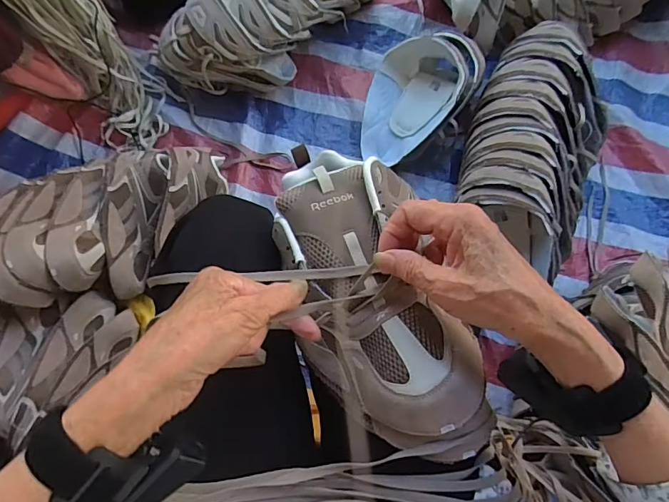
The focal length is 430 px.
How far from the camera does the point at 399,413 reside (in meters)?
0.323

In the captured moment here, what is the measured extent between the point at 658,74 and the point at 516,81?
16.10 inches

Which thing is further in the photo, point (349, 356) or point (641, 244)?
point (641, 244)

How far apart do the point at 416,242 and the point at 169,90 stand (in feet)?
2.585

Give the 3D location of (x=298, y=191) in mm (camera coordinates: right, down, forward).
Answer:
(-31, -51, 369)

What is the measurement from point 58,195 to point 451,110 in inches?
27.12

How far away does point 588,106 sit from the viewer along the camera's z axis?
2.509ft

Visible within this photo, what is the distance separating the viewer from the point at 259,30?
2.580 feet

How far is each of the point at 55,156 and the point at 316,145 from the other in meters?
0.550

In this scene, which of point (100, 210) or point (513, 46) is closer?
point (100, 210)

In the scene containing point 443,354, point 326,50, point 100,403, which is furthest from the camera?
point 326,50

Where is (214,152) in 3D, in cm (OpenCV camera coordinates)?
(-21.7, -17.9, 78.5)

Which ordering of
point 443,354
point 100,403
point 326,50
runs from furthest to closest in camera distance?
point 326,50 > point 443,354 > point 100,403

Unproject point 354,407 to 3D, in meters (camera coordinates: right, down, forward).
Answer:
(0.017, 0.129, 0.358)

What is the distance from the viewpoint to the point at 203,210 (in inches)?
15.56

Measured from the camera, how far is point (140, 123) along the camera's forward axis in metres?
0.903

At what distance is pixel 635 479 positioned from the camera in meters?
0.269

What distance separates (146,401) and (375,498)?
202 mm

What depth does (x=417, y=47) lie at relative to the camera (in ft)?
2.770

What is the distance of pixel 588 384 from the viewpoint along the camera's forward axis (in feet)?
0.870

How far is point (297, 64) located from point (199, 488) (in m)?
0.859

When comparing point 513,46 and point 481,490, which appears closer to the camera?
point 481,490

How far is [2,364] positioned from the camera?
2.124 feet
